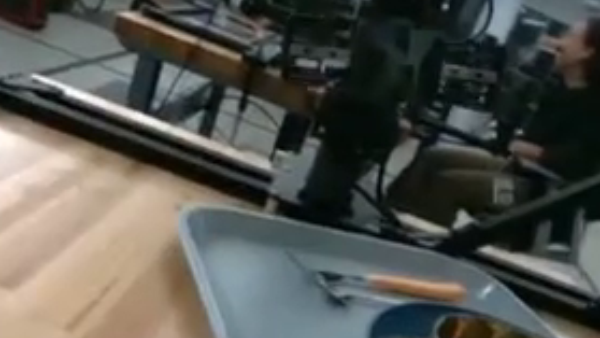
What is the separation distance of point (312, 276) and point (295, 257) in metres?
0.033

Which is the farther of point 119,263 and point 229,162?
point 229,162

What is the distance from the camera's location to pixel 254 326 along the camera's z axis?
505 mm

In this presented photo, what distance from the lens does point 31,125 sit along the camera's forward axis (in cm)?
75.4

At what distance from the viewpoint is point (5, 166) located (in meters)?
0.629

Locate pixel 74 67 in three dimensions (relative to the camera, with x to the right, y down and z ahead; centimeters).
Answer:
(-141.2, -62.1, 458.7)

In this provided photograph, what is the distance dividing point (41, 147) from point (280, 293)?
29.5cm

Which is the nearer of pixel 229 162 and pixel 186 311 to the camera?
pixel 186 311

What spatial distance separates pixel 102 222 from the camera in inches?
23.14

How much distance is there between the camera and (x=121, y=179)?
69.4cm

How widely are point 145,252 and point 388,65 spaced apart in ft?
0.806

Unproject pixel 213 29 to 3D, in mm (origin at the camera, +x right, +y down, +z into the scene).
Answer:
(-240, -391, 2062)

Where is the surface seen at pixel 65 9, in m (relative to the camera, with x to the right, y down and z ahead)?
(-1.813, -1.218, 5.726)

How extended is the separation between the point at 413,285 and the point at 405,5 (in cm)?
25.6

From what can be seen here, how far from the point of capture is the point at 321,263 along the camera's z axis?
662mm

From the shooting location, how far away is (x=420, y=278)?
722mm

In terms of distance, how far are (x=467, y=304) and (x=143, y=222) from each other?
32.9 centimetres

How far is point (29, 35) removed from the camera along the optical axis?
508.1cm

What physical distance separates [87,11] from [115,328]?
5.733 metres

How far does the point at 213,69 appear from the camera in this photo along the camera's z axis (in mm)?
1832
